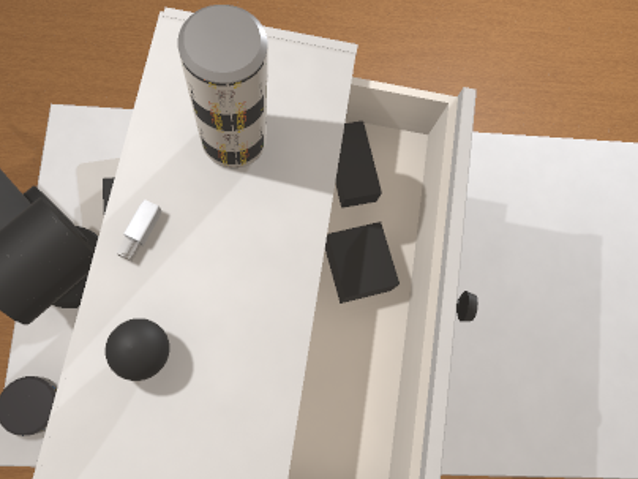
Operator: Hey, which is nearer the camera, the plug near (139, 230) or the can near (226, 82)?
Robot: The can sits closer.
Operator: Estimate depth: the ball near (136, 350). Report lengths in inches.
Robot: Looks like 14.0 inches.
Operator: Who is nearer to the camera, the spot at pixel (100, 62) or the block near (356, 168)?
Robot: It's the block near (356, 168).
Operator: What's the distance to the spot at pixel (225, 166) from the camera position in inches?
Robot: 17.2 inches or so.
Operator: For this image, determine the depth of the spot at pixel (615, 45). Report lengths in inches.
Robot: 84.3 inches, roughly.
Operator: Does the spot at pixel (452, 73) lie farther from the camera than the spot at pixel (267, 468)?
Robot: yes
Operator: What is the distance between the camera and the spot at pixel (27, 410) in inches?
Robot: The camera is 30.8 inches from the spot at pixel (27, 410).
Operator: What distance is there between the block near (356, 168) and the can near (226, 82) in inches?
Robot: Looks like 8.9 inches.
